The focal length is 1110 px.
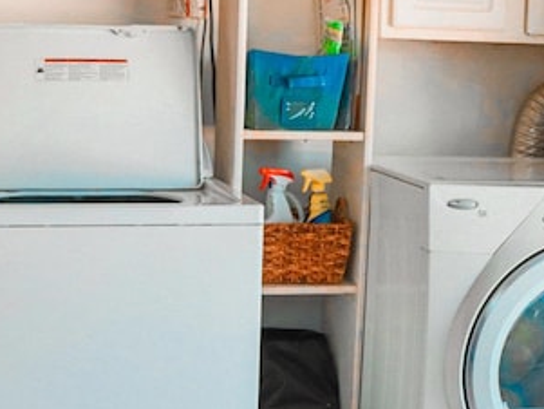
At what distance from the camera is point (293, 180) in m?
2.95

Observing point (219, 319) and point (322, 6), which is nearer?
point (219, 319)

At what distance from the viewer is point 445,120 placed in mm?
3108

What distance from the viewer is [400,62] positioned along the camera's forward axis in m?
3.06

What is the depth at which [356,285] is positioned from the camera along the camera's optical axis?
8.92ft

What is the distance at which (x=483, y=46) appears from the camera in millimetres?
3108

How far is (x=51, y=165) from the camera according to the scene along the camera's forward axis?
257cm

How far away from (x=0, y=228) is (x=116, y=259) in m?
0.23

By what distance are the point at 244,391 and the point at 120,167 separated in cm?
67

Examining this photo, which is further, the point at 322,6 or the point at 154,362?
the point at 322,6

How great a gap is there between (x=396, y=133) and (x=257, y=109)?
51cm

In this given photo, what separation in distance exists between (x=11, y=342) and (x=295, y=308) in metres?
1.08

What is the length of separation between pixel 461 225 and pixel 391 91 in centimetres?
84

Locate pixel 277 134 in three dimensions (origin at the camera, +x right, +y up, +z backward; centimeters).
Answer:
(1, 16, -264)

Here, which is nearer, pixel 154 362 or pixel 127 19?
pixel 154 362

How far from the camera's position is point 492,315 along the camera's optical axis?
2.31 metres

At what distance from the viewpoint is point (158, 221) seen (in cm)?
215

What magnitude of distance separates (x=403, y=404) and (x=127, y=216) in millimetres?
781

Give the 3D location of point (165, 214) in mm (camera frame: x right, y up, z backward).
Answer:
(-208, -19, -2150)

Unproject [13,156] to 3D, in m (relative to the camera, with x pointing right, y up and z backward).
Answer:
(-0.60, 0.11, -2.56)

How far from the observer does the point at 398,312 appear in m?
2.51
